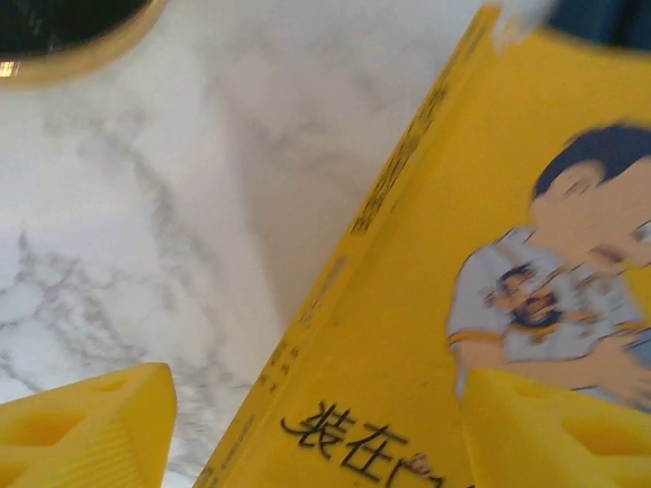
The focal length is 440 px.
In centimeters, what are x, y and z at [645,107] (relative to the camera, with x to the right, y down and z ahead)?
(9.7, -4.1, 13.5)

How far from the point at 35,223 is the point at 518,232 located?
0.593ft

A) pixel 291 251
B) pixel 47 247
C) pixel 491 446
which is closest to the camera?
pixel 491 446

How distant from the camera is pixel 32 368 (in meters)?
0.173

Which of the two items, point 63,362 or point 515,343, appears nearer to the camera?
point 515,343

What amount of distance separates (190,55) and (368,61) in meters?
0.097

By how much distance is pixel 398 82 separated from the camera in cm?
25.3

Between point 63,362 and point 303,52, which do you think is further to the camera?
point 303,52

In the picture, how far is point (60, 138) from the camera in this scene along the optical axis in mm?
180

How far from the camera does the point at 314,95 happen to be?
0.756ft

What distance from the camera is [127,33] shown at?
18.1 cm

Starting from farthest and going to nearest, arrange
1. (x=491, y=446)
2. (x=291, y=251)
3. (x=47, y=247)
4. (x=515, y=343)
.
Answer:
(x=291, y=251) → (x=47, y=247) → (x=515, y=343) → (x=491, y=446)

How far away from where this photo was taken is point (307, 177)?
22.8cm

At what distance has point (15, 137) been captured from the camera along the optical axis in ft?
0.567

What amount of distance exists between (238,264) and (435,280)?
110 millimetres

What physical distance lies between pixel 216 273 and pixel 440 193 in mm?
116

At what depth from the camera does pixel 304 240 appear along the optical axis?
0.226 m

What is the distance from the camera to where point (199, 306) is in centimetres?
20.2

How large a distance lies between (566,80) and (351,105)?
0.395 ft

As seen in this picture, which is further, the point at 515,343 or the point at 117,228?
the point at 117,228

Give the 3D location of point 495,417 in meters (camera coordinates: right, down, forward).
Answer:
(0.031, 0.031, 0.079)

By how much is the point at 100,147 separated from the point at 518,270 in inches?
6.72

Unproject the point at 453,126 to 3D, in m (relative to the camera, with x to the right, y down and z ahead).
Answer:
(0.040, -0.036, 0.138)
